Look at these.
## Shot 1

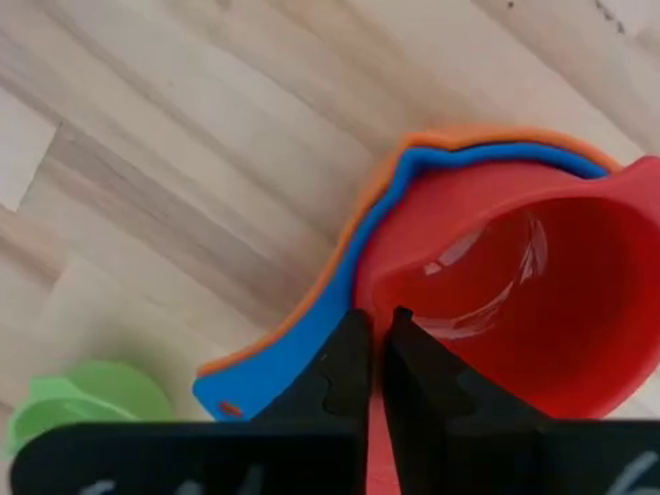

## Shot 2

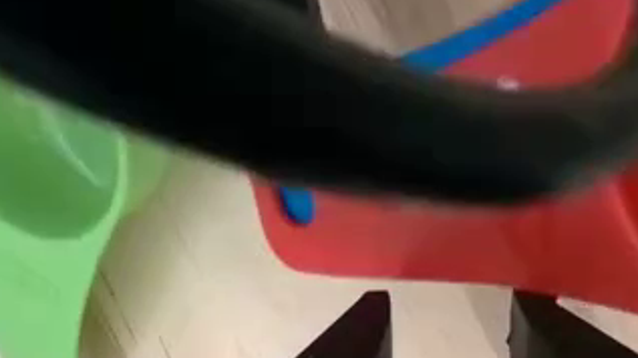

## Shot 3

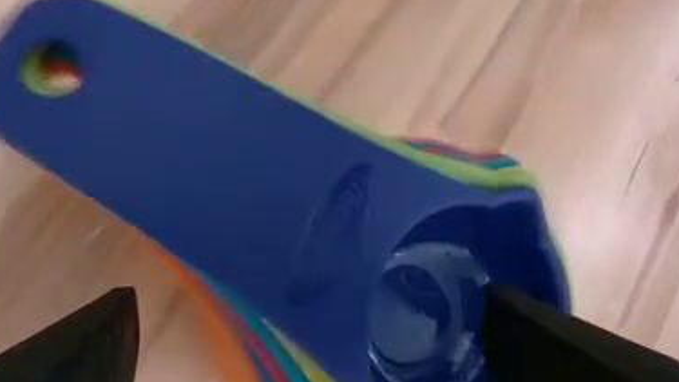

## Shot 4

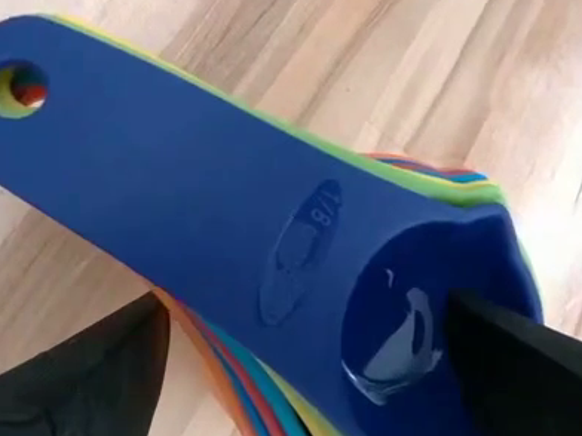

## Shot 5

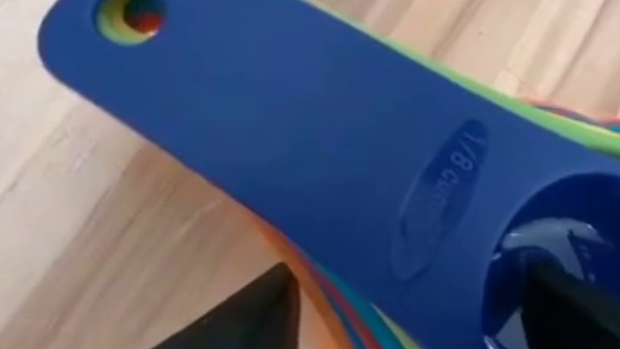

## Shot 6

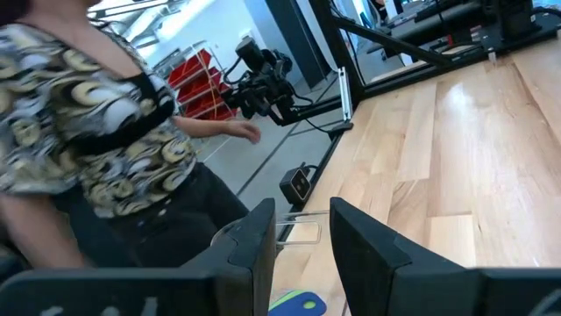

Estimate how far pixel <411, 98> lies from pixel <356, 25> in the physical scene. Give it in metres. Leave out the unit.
0.237
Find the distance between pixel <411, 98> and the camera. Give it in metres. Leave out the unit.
0.629
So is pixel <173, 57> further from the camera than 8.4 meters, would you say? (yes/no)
no
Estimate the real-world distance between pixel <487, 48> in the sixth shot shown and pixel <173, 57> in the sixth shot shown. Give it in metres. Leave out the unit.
4.715
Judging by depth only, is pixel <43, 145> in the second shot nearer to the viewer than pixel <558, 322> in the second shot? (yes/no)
no
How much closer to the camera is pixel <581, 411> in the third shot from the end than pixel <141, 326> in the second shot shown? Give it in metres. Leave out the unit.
0.136
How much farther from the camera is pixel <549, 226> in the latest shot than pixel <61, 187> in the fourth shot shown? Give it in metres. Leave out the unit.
0.178
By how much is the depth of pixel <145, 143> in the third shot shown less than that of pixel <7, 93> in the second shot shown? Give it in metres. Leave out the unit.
0.087
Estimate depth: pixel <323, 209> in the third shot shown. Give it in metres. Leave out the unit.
0.105
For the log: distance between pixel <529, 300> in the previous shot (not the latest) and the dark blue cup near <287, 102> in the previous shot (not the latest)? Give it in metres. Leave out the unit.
0.057
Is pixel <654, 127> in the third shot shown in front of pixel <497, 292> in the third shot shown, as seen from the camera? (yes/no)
no
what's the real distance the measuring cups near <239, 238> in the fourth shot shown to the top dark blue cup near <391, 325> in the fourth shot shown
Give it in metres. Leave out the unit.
0.042
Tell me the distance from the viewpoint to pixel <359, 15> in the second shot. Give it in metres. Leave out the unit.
0.158
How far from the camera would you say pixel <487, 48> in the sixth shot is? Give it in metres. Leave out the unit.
0.603
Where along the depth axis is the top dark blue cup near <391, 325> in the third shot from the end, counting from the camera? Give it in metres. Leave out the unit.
0.103
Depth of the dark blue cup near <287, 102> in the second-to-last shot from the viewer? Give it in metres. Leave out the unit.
0.083
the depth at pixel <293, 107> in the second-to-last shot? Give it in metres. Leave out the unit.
0.083
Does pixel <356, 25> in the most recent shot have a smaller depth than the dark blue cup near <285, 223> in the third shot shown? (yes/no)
no
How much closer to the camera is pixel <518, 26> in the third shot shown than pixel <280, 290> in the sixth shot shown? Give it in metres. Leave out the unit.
0.106
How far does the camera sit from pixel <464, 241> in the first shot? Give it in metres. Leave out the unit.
0.157
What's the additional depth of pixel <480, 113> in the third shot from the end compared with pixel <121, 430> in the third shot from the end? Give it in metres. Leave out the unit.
0.129
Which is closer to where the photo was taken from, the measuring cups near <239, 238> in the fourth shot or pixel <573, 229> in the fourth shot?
measuring cups near <239, 238> in the fourth shot
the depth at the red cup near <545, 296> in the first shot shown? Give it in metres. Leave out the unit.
0.145
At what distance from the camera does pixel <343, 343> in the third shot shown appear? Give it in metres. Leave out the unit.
0.105
